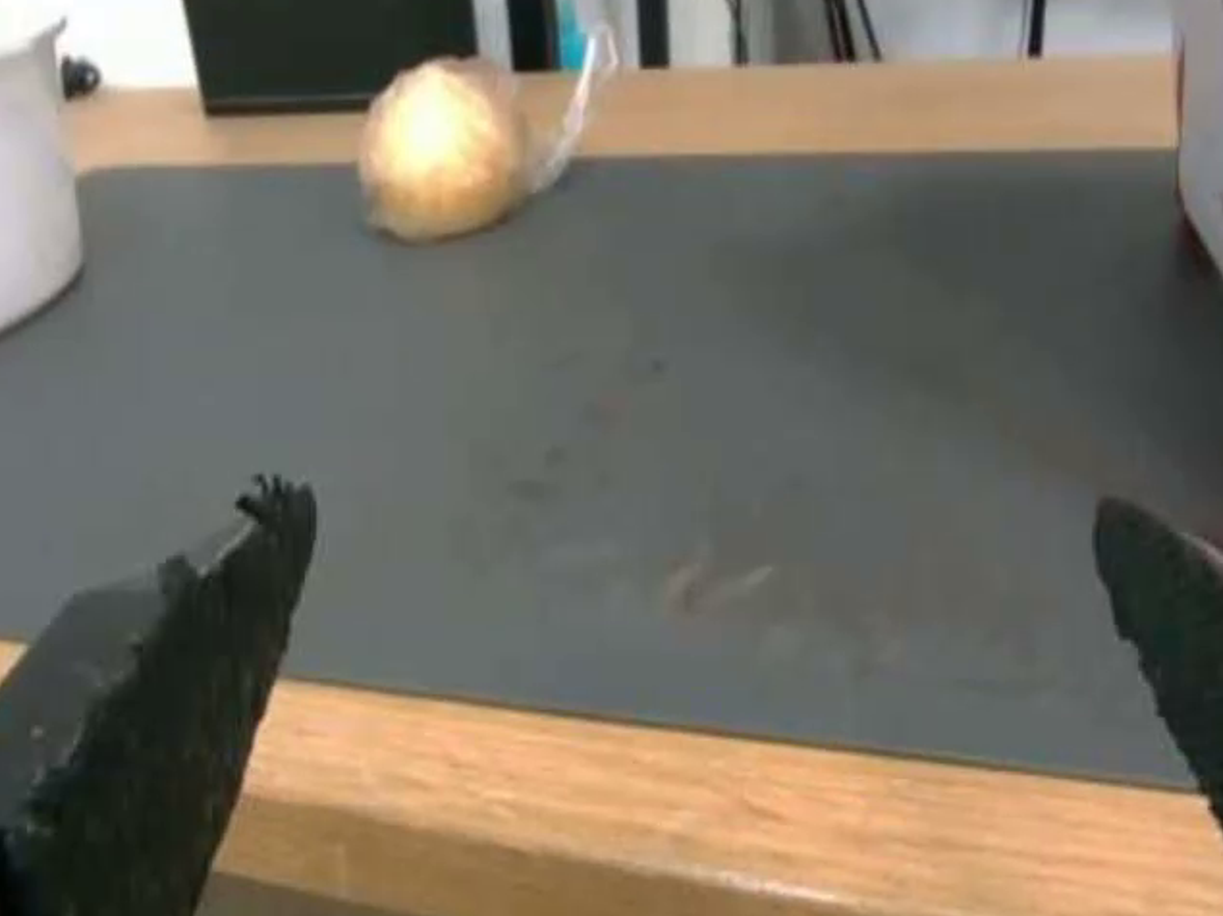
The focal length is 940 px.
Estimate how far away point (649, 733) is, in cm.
21.7
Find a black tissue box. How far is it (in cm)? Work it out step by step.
Pixel: (303, 22)
Edges: (189, 36), (474, 8)
Size in pixels = √((474 - 189)² + (36 - 8)²) = 286 px
Real size ≈ 23.0 cm
Distance = focal length × real size / size in pixels = 940 × 23.0 / 286 = 75.6 cm
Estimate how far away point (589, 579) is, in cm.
25.9
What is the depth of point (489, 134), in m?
0.473
